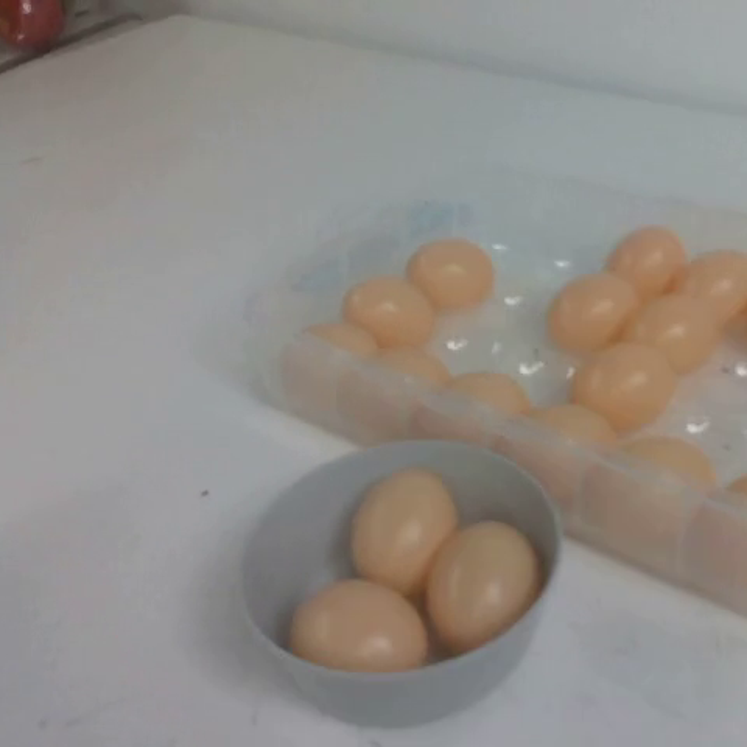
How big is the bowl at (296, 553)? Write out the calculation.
Physical size ≈ 12.1 cm
Edge pixels: (286, 672), (530, 476)
Apparent size = √((530 - 286)² + (672 - 476)²) = 313 px
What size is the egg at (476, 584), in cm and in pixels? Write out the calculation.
Physical size ≈ 4.7 cm
Edge pixels: (427, 609), (536, 555)
Apparent size = √((536 - 427)² + (609 - 555)²) = 122 px
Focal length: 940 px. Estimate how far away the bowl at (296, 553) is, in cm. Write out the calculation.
Distance = focal length × physical size / apparent size = 940 × 12.1 / 313 = 36.3 cm
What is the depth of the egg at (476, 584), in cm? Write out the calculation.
Distance = focal length × physical size / apparent size = 940 × 4.7 / 122 = 36.2 cm
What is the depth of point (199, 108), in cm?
94.5
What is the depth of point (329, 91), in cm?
95.6
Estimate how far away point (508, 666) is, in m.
0.35
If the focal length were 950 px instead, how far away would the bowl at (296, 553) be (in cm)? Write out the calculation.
Distance = focal length × physical size / apparent size = 950 × 12.1 / 313 = 36.7 cm
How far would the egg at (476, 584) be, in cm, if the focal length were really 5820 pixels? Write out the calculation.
Distance = focal length × physical size / apparent size = 5820 × 4.7 / 122 = 224.2 cm
